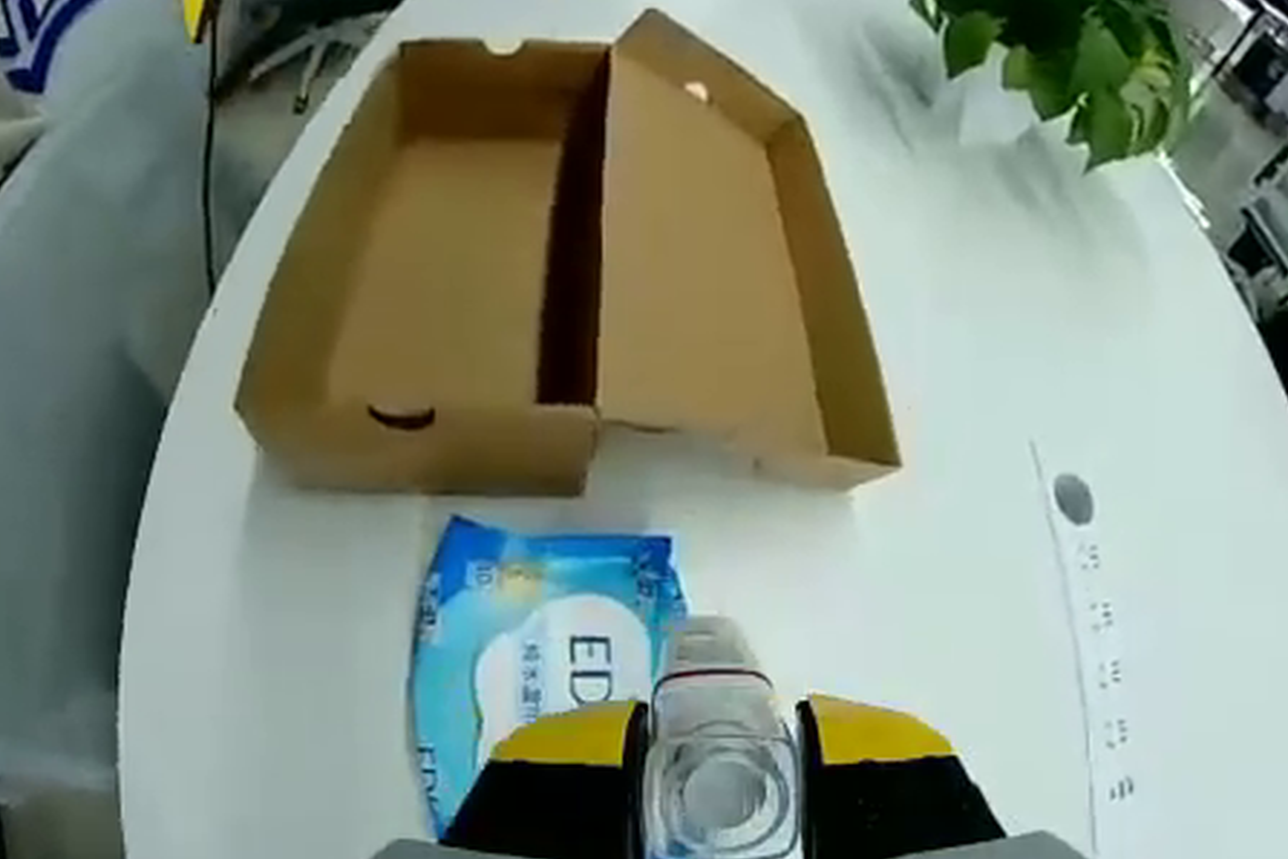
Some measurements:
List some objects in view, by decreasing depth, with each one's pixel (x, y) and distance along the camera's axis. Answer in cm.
1. open cardboard box: [497, 260]; 34.8 cm
2. blue wipes packet: [514, 629]; 22.5 cm

